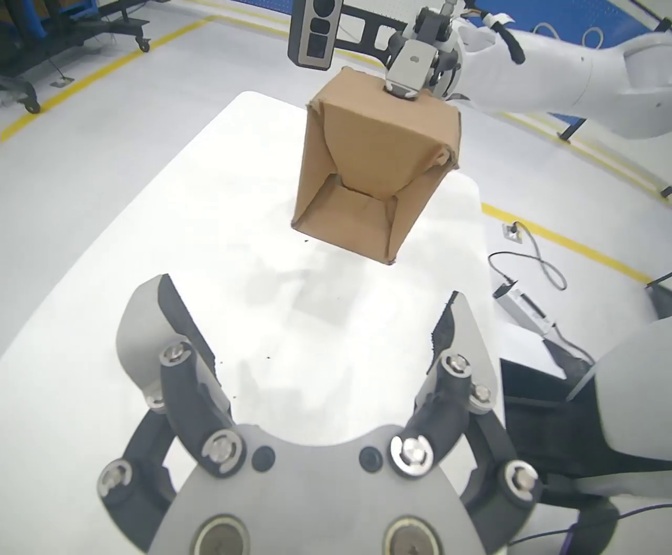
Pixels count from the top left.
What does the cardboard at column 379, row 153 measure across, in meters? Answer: 0.073 meters
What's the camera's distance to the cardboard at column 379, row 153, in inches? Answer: 4.9 inches
